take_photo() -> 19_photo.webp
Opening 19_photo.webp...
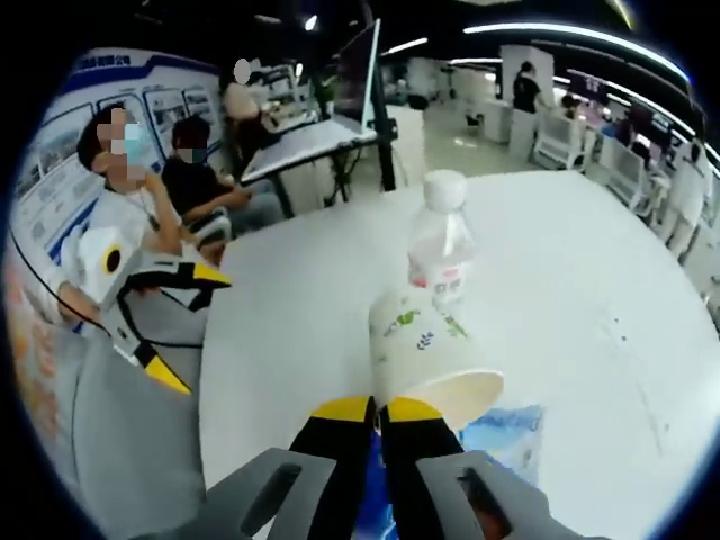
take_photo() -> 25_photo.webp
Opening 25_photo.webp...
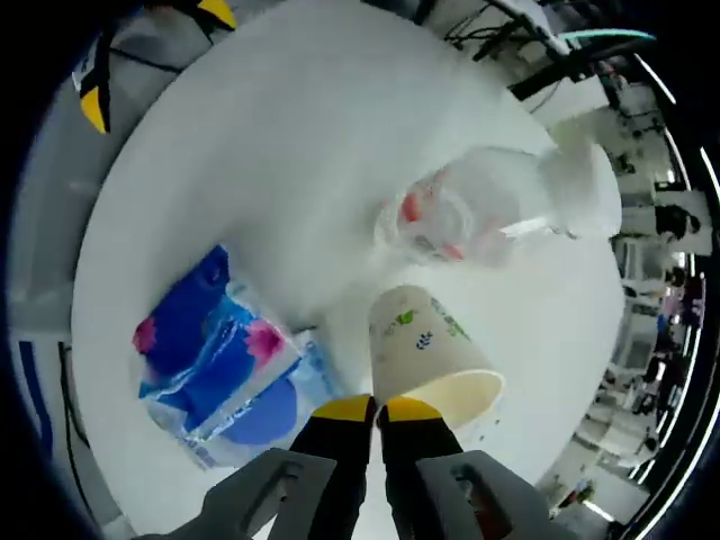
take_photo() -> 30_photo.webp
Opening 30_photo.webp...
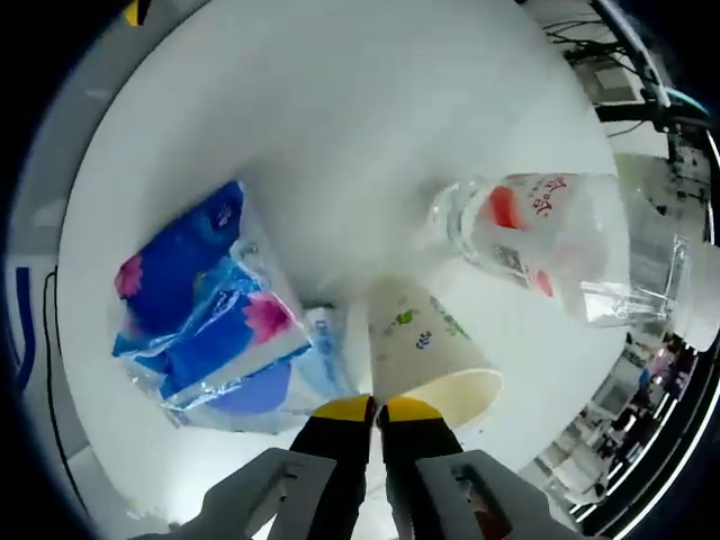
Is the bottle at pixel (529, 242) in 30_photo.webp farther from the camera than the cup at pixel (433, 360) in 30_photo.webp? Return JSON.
{"estimate": false}
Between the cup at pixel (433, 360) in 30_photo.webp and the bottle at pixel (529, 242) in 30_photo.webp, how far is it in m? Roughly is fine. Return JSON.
{"estimate_m": 0.06}
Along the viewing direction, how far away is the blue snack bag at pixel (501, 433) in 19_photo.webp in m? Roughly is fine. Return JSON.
{"estimate_m": 0.17}
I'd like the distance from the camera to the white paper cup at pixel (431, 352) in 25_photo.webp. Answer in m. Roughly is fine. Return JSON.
{"estimate_m": 0.10}
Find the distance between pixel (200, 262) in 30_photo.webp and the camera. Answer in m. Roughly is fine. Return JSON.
{"estimate_m": 0.11}
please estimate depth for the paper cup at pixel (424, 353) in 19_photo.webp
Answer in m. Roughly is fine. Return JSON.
{"estimate_m": 0.10}
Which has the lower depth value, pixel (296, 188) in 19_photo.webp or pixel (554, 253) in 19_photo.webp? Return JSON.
{"estimate": "pixel (554, 253) in 19_photo.webp"}
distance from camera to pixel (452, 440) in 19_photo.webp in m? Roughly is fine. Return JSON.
{"estimate_m": 0.06}
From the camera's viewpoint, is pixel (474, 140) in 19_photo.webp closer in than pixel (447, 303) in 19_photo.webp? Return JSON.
{"estimate": false}
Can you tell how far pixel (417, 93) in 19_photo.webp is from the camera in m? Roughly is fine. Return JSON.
{"estimate_m": 3.70}
